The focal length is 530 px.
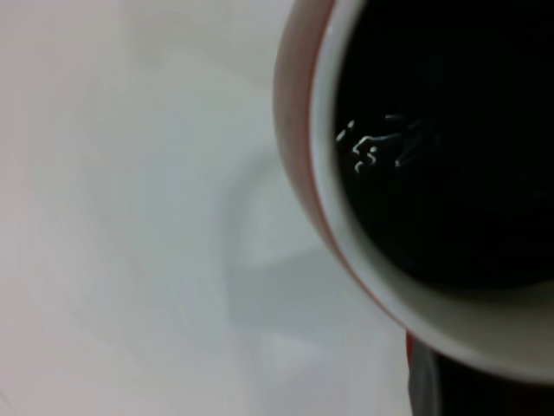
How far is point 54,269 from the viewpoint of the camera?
189 millimetres

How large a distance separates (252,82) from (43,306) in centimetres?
11.0

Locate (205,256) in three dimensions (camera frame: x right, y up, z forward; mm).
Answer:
(-24, -15, 186)

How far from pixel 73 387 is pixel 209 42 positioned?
0.450 feet

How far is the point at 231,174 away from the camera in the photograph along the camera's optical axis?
0.178m

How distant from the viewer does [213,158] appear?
0.177 meters

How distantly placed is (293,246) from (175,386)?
0.232 feet

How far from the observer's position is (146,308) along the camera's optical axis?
19.2cm

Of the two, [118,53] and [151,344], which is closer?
[118,53]

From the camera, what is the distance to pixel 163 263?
0.614 feet

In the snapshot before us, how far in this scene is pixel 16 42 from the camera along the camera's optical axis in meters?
0.170

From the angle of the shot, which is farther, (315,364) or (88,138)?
(315,364)

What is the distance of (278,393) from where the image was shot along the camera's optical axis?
0.199 m

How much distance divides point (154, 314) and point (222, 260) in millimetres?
33

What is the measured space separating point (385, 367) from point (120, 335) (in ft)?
0.324

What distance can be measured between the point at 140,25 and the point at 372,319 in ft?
0.419

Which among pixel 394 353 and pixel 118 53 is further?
pixel 394 353

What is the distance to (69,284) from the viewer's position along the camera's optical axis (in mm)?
191

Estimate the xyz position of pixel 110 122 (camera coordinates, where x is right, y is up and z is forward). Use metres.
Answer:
(-0.053, 0.030, 0.175)

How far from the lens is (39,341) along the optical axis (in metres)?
0.197

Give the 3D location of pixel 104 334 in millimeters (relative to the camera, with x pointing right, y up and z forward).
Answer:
(-62, -45, 196)
